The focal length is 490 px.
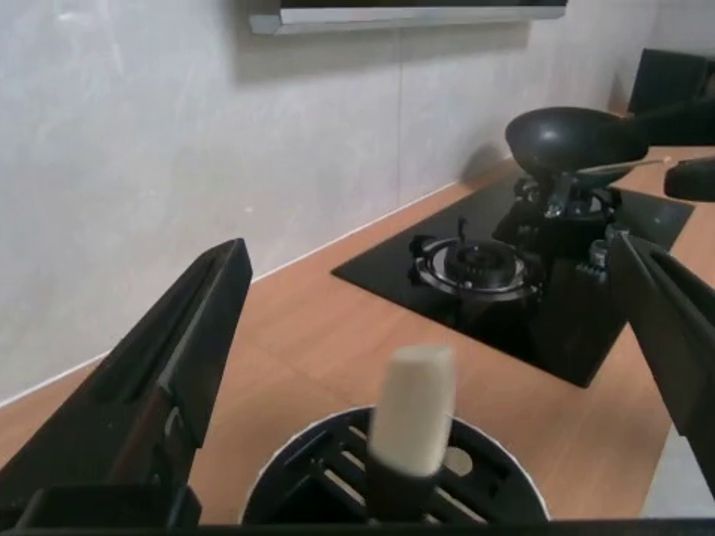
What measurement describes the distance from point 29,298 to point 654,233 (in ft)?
3.527

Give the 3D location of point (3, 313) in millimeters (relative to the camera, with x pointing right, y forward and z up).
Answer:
(-403, 581, -52)

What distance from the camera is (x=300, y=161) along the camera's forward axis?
840 mm

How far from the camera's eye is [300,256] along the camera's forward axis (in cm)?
92.8

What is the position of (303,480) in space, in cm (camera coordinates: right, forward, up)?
(-2.8, 25.5, -11.1)

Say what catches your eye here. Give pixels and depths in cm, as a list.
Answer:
- gas burner (478, 267): 84.0 cm

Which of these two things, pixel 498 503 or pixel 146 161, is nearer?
pixel 498 503

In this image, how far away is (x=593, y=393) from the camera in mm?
628

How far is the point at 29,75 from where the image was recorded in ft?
1.686

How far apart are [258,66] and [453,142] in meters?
0.637

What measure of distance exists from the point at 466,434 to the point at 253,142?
23.38 inches

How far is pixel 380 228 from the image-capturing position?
3.440 feet

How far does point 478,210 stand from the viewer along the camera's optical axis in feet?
3.740

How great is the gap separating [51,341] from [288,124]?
45.1 cm

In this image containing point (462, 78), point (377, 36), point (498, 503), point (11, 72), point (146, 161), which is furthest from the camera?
point (462, 78)

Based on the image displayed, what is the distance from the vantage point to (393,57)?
921 millimetres

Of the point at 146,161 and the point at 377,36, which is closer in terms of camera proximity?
the point at 146,161

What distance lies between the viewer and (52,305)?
616 millimetres
